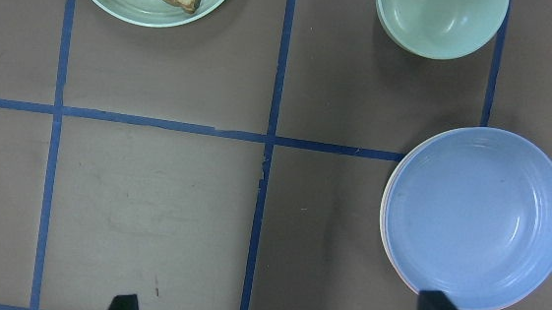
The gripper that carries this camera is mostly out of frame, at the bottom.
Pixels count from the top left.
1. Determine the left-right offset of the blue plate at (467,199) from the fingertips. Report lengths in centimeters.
right 25.0 cm
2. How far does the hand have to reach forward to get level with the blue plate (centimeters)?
approximately 35.9 cm
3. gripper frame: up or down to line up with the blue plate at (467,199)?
down
